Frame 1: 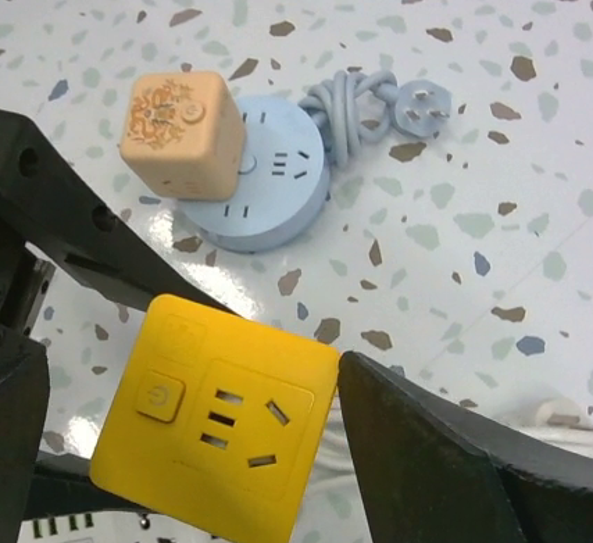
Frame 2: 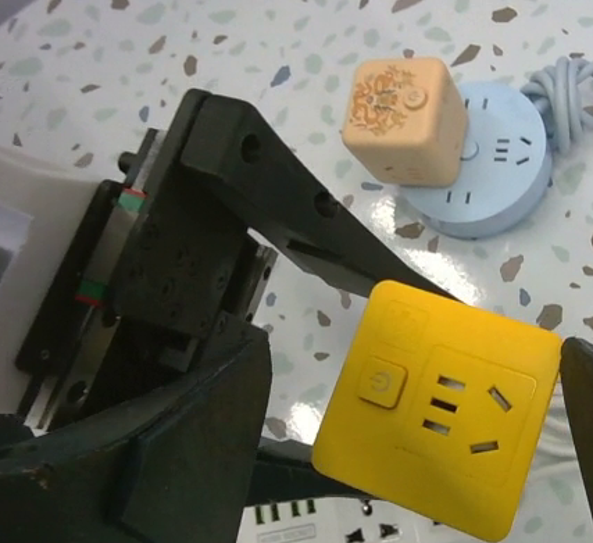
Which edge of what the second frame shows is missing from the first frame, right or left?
Left.
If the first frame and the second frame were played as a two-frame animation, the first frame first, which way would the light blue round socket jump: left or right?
Right.
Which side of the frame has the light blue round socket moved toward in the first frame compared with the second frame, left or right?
Left.
